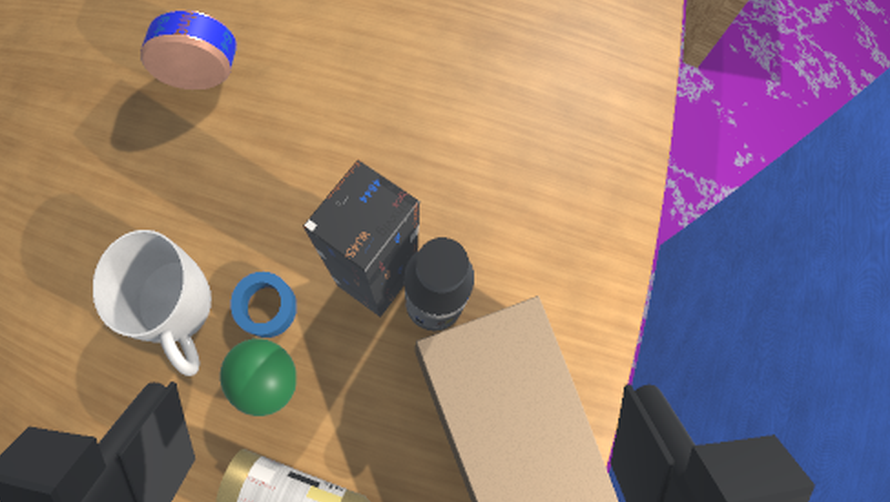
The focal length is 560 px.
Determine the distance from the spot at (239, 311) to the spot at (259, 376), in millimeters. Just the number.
69
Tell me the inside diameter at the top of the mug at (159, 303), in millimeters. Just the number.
74
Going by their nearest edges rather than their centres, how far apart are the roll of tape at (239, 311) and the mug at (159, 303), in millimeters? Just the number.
20
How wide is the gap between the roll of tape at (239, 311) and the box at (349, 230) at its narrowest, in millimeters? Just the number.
35
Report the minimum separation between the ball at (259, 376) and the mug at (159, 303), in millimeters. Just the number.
19
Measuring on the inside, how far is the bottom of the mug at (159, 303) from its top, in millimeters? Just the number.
66
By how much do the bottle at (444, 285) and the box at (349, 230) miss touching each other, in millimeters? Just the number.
4
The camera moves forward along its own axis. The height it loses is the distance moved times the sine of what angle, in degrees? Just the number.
74
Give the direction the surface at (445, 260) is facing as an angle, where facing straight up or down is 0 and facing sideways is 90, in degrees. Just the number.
0
